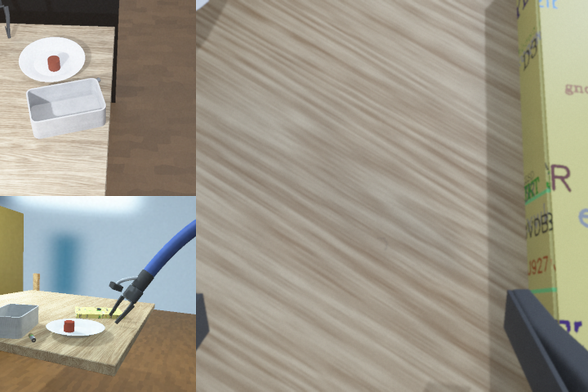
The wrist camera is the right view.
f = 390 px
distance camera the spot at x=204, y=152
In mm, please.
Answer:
142 mm.
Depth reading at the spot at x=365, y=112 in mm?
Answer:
152 mm.
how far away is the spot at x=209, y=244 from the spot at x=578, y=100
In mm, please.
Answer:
140 mm.
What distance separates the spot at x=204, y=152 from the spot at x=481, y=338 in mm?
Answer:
119 mm.
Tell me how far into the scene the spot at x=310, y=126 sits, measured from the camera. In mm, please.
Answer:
148 mm.
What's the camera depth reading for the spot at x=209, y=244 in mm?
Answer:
133 mm.
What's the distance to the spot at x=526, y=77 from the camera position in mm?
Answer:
156 mm.
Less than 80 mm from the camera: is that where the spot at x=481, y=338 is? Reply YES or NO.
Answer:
NO.
